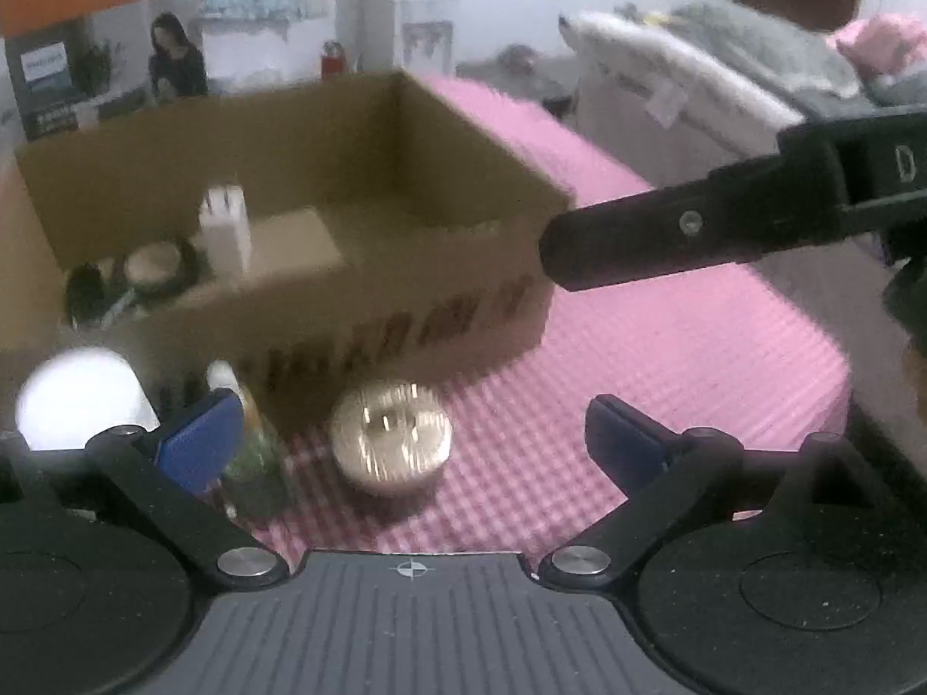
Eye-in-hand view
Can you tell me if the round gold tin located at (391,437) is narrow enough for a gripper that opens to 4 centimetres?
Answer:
no
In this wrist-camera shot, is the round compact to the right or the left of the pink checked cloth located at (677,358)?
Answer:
left
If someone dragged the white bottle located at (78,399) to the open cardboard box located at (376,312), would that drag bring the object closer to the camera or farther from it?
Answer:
farther
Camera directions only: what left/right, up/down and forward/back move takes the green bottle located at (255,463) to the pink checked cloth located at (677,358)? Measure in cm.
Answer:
right 24.8 centimetres, up 2.2 centimetres, forward 12.9 centimetres
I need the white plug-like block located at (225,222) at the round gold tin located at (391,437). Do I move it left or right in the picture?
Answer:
right
